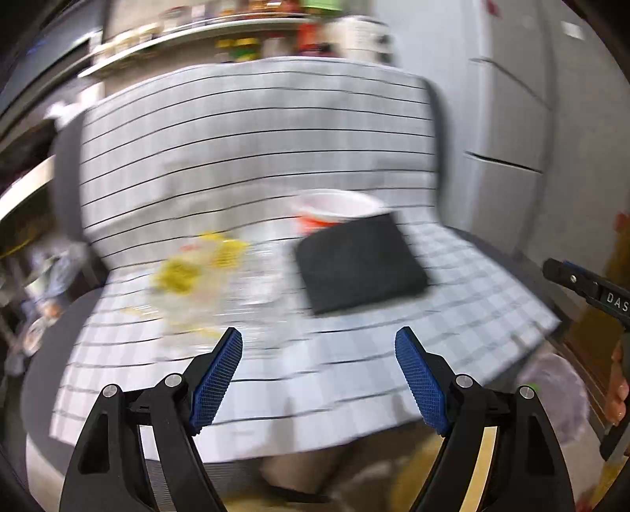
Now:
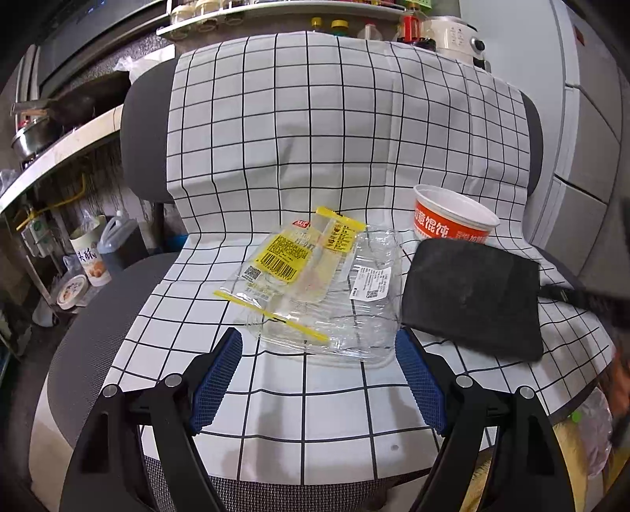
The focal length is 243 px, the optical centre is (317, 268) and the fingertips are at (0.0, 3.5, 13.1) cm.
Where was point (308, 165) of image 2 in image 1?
[197, 193]
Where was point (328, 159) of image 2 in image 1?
[212, 185]
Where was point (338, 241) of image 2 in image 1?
[224, 259]
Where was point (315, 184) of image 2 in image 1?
[204, 210]
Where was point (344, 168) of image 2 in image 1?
[227, 190]
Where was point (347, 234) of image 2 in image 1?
[232, 252]
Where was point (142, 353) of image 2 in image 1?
[86, 374]
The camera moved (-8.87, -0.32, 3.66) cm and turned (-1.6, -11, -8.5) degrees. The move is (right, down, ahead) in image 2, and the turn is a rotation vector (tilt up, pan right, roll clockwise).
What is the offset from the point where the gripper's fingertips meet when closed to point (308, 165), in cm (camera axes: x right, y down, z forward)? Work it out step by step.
Match in image 1: (197, 193)
Lens distortion: too large to triangulate
Estimated depth ≈ 31.7 cm
Right of the camera ≈ -1.2 cm
Down from the camera ≈ -14.3 cm
Offset = (right, down, depth) - fingertips = (-1.2, -14.3, 31.7) - (0.0, 3.5, 13.1) = (-1.2, -17.8, 18.6) cm
Would closing now pinch that exact spot? no
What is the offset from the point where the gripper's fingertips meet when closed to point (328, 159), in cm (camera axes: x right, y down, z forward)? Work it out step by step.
Match in image 1: (212, 185)
Lens distortion: too large to triangulate
Estimated depth ≈ 31.6 cm
Right of the camera ≈ 1.6 cm
Down from the camera ≈ -15.2 cm
Offset = (right, down, depth) - fingertips = (1.6, -15.2, 31.6) - (0.0, 3.5, 13.1) = (1.6, -18.7, 18.5) cm
Would closing now pinch that exact spot? no
